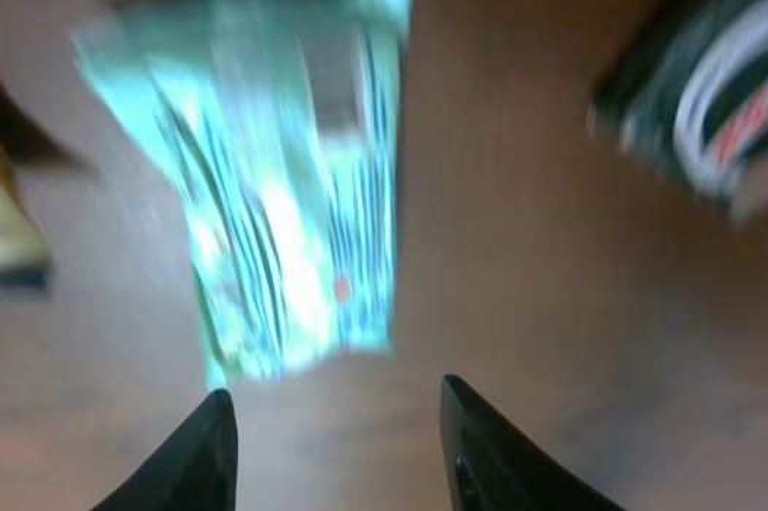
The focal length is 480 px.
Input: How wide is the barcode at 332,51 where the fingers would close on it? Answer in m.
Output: 0.013m.
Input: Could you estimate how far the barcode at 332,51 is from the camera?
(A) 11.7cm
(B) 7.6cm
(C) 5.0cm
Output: (A) 11.7cm
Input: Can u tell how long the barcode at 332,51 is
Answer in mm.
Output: 26mm.
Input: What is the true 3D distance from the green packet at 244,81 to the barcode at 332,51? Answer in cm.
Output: 2.3cm.
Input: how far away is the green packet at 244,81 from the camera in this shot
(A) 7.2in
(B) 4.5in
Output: (B) 4.5in
